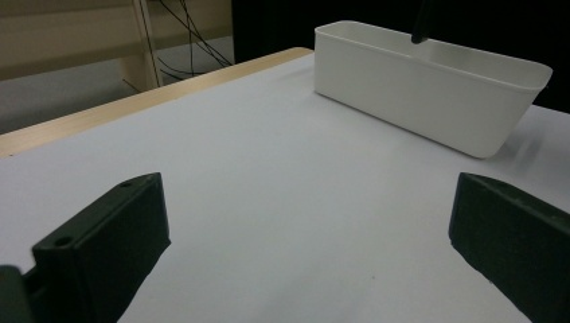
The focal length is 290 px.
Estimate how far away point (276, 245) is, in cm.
23.7
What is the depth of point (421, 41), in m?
0.33
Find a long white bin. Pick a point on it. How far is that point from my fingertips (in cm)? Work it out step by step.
Where the fingertips would meet: at (309, 180), depth ≈ 11.4 cm
Long white bin: at (452, 90), depth ≈ 32.3 cm
Ahead = object depth - fingertip depth = 32.3 - 11.4 = 20.9 cm
Right of the fingertips ≈ 17.7 cm
Down from the fingertips ≈ -8.6 cm
Distance = sqrt(ahead^2 + right^2 + down^2) = sqrt(20.9^2 + 17.7^2 + (-8.6)^2) = 28.7 cm
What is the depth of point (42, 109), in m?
1.64
